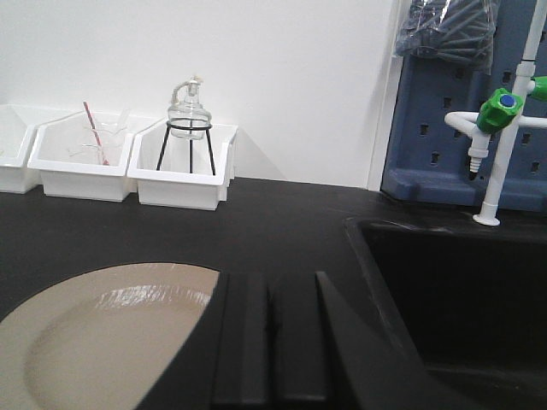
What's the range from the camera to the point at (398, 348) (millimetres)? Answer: The depth is 414mm.
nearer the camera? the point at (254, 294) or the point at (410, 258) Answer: That would be the point at (254, 294).
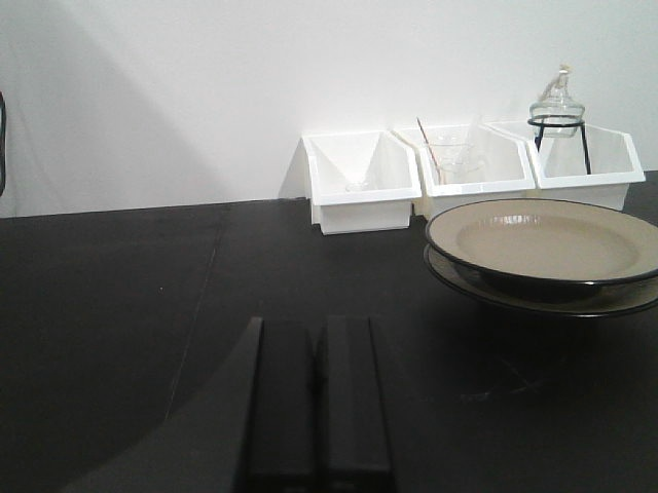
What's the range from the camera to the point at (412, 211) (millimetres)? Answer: The depth is 783mm.
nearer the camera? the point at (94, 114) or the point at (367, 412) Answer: That would be the point at (367, 412).
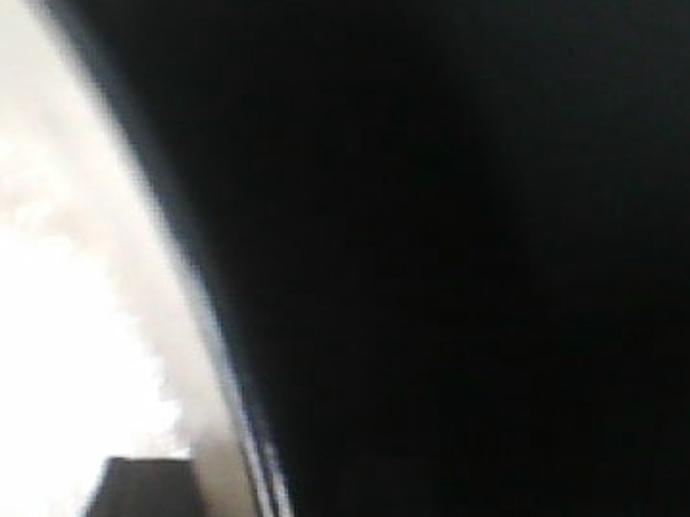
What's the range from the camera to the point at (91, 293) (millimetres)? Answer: The depth is 150mm.
